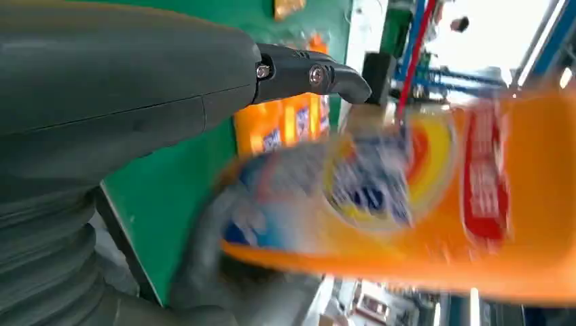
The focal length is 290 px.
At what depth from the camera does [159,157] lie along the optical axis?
0.349 metres

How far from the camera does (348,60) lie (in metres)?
0.893

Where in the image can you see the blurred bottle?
[421,204]
